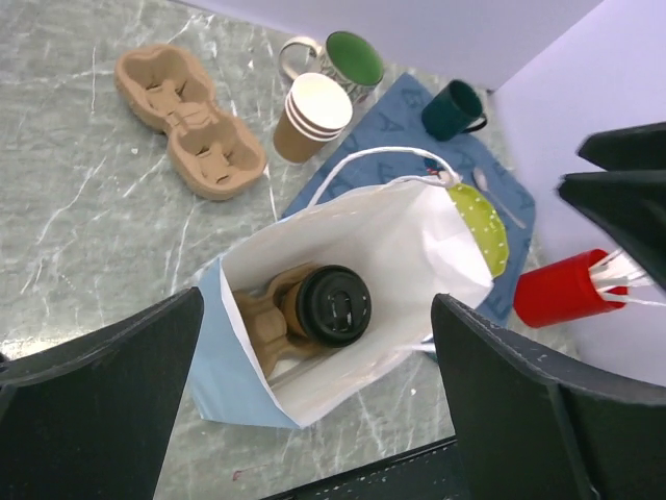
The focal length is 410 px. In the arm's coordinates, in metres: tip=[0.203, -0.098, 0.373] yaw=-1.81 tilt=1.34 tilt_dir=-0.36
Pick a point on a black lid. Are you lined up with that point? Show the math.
Black lid: pixel (334, 306)
Going straight down, the gripper lands at: (166, 388)
Offset right in the picture ≈ 0.137 m
Offset up in the picture ≈ 0.082 m
Picture right, in the arm's axes = (cos(yaw), sin(yaw)) = (cos(-1.81), sin(-1.81)) = (-0.237, -0.972)
Picture up, in the arm's axes = (-sin(yaw), cos(yaw)) = (0.972, -0.237)
Move = offset right · picture right + offset up · picture up = 0.137 · (-0.237, -0.972) + 0.082 · (0.972, -0.237) = (0.047, -0.153) m
New position = tip + move = (0.203, -0.098) + (0.047, -0.153) = (0.250, -0.251) m
Distance to move = √(0.047² + (-0.153)²) = 0.160 m
Lined up (within 0.02 m)? 0.160 ≥ 0.02, so no
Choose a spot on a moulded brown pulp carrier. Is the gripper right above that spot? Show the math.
Moulded brown pulp carrier: pixel (219, 156)
Going straight down, the gripper lands at: (166, 388)
Offset right in the picture ≈ 0.011 m
Offset up in the picture ≈ 0.296 m
Picture right, in the arm's axes = (cos(yaw), sin(yaw)) = (cos(-1.81), sin(-1.81)) = (-0.237, -0.972)
Picture up, in the arm's axes = (-sin(yaw), cos(yaw)) = (0.972, -0.237)
Move = offset right · picture right + offset up · picture up = 0.011 · (-0.237, -0.972) + 0.296 · (0.972, -0.237) = (0.285, -0.081) m
New position = tip + move = (0.203, -0.098) + (0.285, -0.081) = (0.488, -0.179) m
Distance to move = √(0.285² + (-0.081)²) = 0.296 m
Lined up (within 0.02 m)? 0.296 ≥ 0.02, so no
